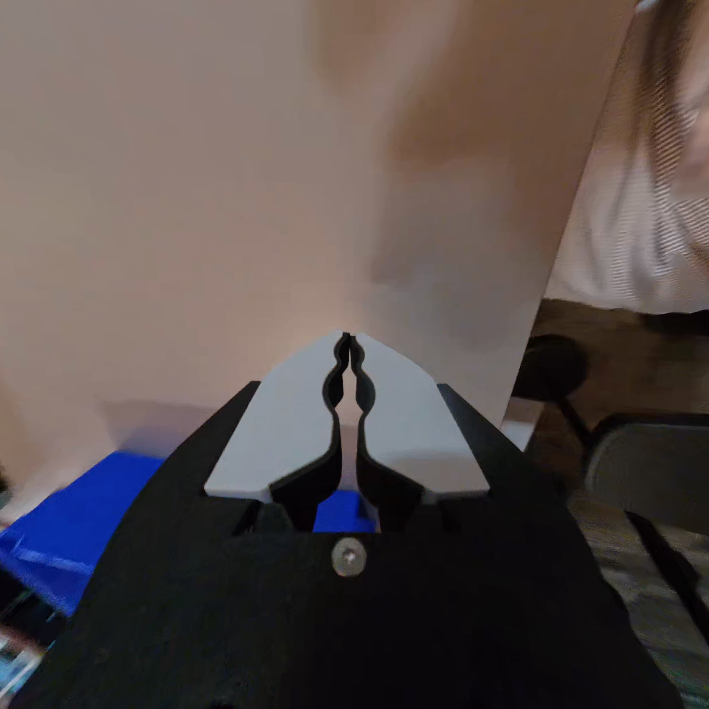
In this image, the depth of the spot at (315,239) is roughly 0.164 m.
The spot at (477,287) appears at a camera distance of 0.161 m.
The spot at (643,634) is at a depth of 1.532 m.
